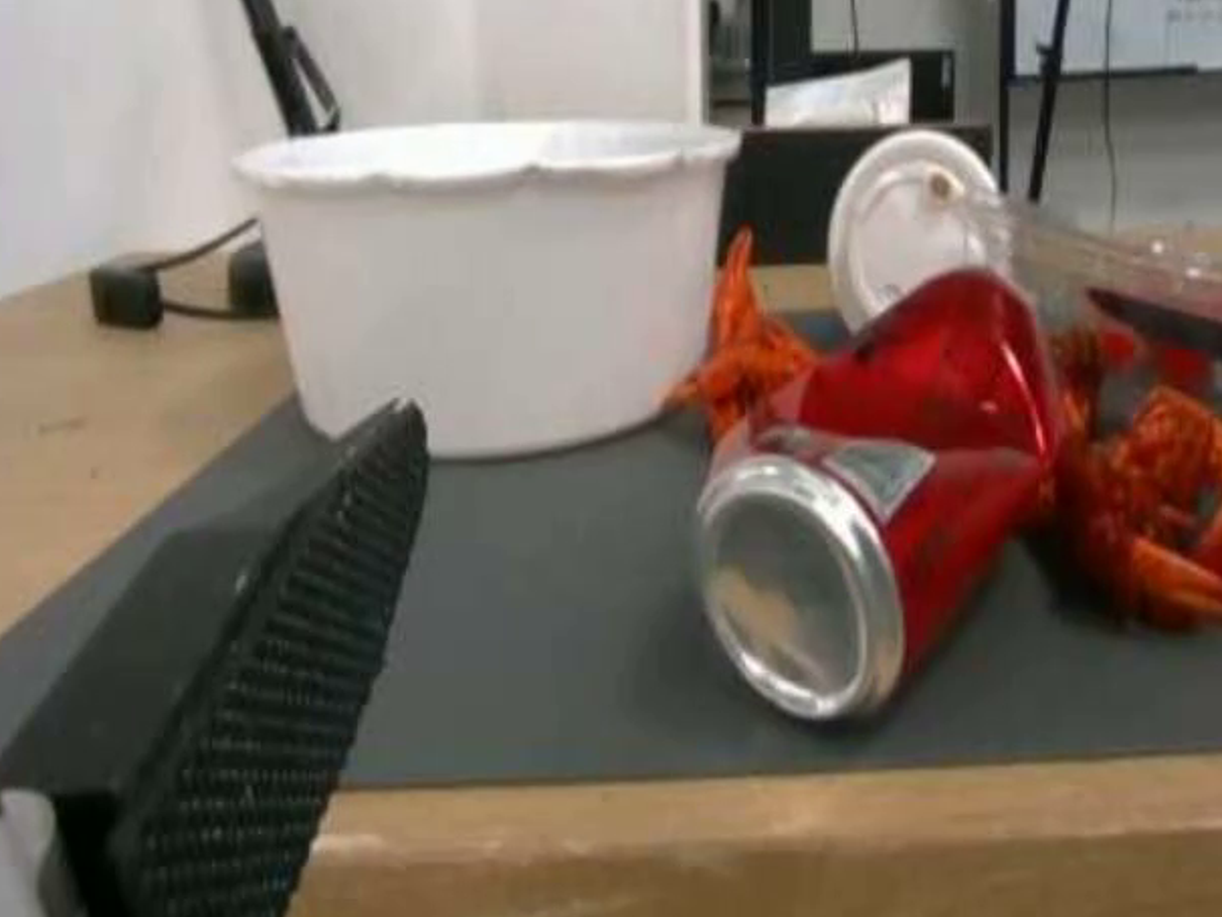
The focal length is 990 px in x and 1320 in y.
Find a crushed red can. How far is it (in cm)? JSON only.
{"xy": [863, 499], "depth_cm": 22.3}
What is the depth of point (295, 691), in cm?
8.2
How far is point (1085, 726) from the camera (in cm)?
23.9
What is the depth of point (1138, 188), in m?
2.708
